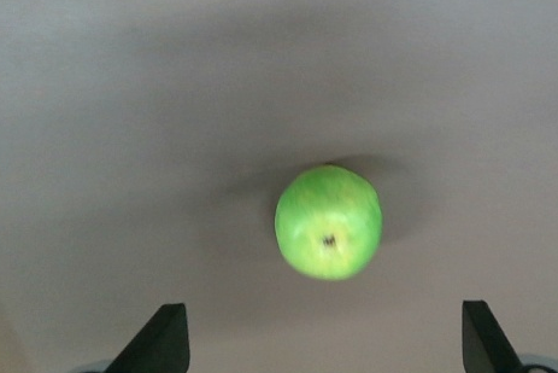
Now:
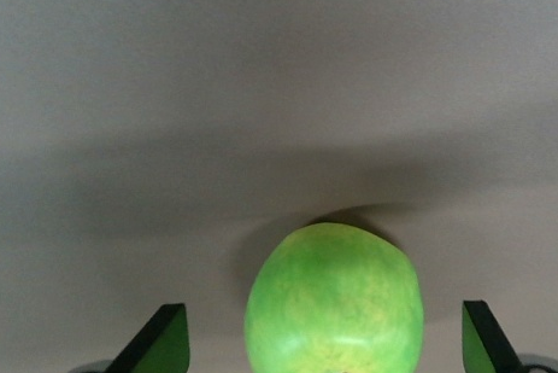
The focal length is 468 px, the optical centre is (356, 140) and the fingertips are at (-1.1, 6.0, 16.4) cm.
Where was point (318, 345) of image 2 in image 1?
[317, 218]
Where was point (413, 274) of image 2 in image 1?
[374, 191]
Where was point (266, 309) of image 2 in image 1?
[288, 205]
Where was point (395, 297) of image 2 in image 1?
[361, 196]
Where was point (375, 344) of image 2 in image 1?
[349, 217]
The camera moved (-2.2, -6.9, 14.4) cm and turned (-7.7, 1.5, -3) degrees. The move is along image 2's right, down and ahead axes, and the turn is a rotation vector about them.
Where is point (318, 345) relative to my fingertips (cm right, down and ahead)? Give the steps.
In image 1: (317, 218)
Lens distortion: small
With the camera's turn undone = (317, 218) rotated by (7.7, -1.5, 3) degrees = (303, 152)
Shift in y = 152 - 345 = -193 px
Pixels from centre = 152 - 140 = 12 px
Depth = (focal length × move down - pixels from centre × move ahead) / shift = (468 × (-6.9) - 12 × 14.4) / (-193) = (-3229.2 - 172.8) / (-193) = -3402 / (-193) = 17.6 cm
Right of the camera = (x - centre x) × depth / focal length = (318 - 356) × 17.6 / 468 = -1.4 cm
Down from the camera = (y - centre y) × depth / focal length = (345 - 140) × 17.6 / 468 = 7.7 cm
Offset = (right, down, depth) - fingertips = (-1.4, 7.7, 17.6) - (-1.1, 6.0, 16.4) = (-0.3, 1.7, 1.2) cm
Between the fingers? no
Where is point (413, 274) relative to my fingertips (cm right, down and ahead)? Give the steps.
In image 1: (374, 191)
Lens distortion: small
With the camera's turn undone = (374, 191) rotated by (7.7, -1.5, 3) degrees = (361, 128)
Shift in y = 128 - 274 = -146 px
Pixels from centre = 128 - 140 = -12 px
Depth = (focal length × move down - pixels from centre × move ahead) / shift = (468 × (-6.9) - (-12) × 14.4) / (-146) = (-3229.2 - (-172.8)) / (-146) = -3056.4 / (-146) = 20.9 cm
Right of the camera = (x - centre x) × depth / focal length = (413 - 356) × 20.9 / 468 = 2.5 cm
Down from the camera = (y - centre y) × depth / focal length = (274 - 140) × 20.9 / 468 = 6.0 cm
Offset = (right, down, depth) - fingertips = (2.5, 6.0, 20.9) - (-1.1, 6.0, 16.4) = (3.6, 0.0, 4.5) cm
Between the fingers? no
